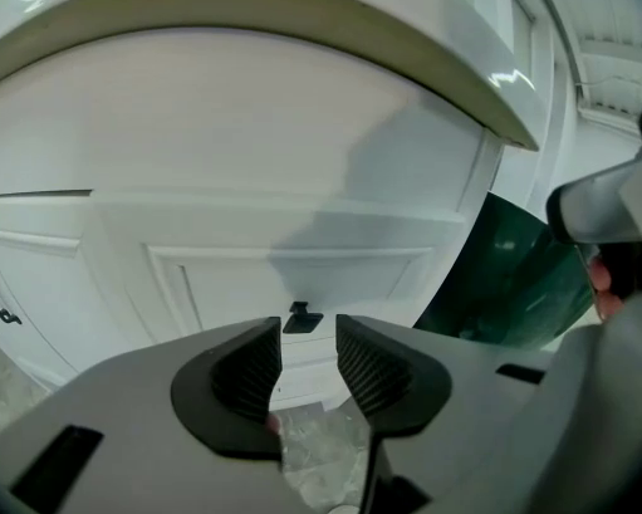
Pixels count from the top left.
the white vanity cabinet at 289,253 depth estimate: 0.13 m
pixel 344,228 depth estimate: 0.13 m
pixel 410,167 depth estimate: 0.13 m
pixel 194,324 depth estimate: 0.15 m
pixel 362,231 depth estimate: 0.14 m
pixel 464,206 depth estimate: 0.17 m
